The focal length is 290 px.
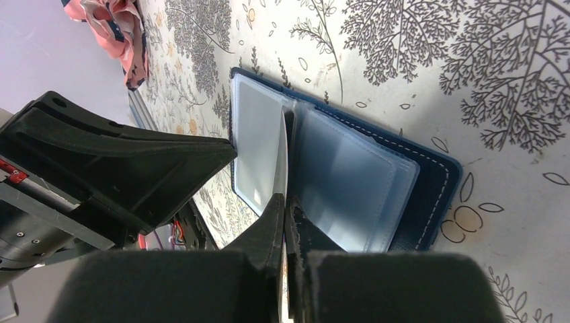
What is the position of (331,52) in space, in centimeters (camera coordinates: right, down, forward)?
(2.0, -5.2, 13.5)

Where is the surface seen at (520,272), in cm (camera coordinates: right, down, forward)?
(7.4, 3.4, 9.1)

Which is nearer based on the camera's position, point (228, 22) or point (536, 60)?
point (536, 60)

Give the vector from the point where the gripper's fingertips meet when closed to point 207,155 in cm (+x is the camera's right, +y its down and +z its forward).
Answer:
(-5.6, -2.5, 5.5)

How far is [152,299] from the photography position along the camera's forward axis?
3.0cm

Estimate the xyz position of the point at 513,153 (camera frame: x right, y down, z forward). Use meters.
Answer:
(0.068, -0.004, 0.086)

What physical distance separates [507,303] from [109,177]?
0.687ft

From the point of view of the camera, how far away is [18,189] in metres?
0.151

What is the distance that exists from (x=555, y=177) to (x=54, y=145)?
0.726 ft

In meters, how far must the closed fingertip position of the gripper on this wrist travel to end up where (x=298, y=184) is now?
0.019

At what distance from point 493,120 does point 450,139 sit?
0.047 ft

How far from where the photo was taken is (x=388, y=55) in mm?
112

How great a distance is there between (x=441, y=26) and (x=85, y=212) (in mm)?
208

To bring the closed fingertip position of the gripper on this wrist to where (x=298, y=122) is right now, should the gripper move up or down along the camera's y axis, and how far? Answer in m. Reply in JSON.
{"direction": "up", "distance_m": 0.041}

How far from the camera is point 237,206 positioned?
0.259m

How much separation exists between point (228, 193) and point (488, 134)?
0.216 m

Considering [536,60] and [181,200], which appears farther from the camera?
[181,200]

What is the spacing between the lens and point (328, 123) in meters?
0.138

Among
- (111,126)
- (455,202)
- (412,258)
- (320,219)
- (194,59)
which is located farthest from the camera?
(194,59)

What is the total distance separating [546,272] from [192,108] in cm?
29.1

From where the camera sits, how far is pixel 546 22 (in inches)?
2.95

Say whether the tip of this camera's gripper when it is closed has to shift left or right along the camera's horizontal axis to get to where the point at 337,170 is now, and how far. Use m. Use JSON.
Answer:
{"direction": "right", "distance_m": 0.024}

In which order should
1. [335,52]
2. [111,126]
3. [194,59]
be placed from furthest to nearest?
[194,59] > [111,126] > [335,52]

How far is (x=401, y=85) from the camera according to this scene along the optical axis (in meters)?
0.110

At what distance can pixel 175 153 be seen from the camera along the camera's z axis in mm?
194

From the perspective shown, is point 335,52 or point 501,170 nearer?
point 501,170

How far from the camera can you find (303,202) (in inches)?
6.48
